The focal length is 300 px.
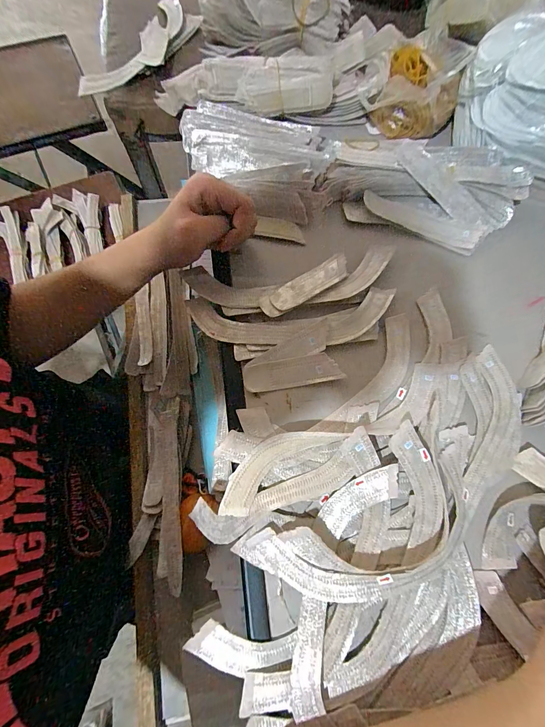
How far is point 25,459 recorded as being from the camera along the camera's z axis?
26.0 centimetres

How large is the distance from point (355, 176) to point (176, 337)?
0.297 meters

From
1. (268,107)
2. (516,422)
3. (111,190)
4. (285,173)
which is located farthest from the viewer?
(111,190)

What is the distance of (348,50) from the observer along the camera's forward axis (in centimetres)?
37.8

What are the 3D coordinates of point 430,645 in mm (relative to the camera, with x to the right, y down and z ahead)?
(127, 225, 220)

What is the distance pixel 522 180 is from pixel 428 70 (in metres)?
0.174

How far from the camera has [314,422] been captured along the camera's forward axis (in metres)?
0.283

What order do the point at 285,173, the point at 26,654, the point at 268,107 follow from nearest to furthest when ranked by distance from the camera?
1. the point at 26,654
2. the point at 285,173
3. the point at 268,107

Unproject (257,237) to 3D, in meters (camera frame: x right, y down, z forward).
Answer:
(-0.014, -0.141, 0.351)

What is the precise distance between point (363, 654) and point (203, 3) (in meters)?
0.767

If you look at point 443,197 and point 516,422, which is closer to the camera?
point 516,422

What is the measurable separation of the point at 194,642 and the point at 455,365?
0.338 meters

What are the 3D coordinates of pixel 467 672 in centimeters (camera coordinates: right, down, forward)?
(15.1, 23.7, 20.8)

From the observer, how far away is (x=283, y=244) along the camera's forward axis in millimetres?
348

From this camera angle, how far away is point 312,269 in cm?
32.5

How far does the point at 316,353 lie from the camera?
0.296 m

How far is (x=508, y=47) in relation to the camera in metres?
0.317

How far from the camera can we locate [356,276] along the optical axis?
12.64 inches

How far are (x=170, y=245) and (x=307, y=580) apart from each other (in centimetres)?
31.9

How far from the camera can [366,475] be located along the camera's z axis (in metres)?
0.252

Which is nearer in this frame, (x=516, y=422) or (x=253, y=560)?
(x=253, y=560)

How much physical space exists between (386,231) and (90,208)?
2.240ft

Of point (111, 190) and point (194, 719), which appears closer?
point (194, 719)
